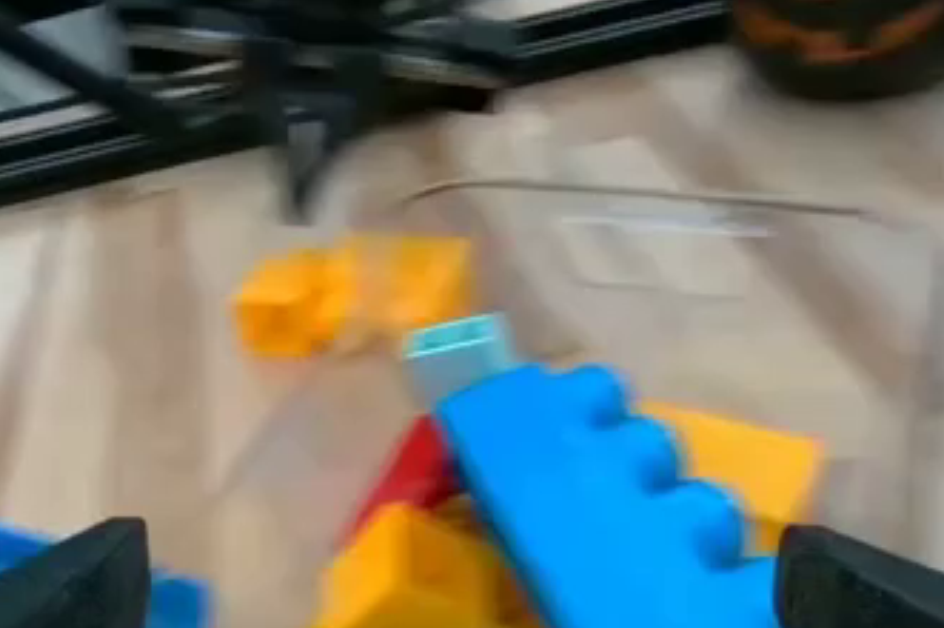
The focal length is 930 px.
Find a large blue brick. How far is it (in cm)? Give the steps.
Position in the image: (617, 529)
Endpoints: (533, 598), (723, 494)
Size in pixels = √((723 − 533)² + (598 − 494)²) = 217 px
True size ≈ 5.8 cm
Distance from the camera = focal length × true size ÷ size in pixels = 930 × 5.8 ÷ 217 = 24.9 cm
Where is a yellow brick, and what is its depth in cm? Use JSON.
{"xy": [751, 458], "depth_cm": 29.4}
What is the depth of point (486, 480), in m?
0.272
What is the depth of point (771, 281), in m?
0.423
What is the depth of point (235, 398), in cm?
42.2
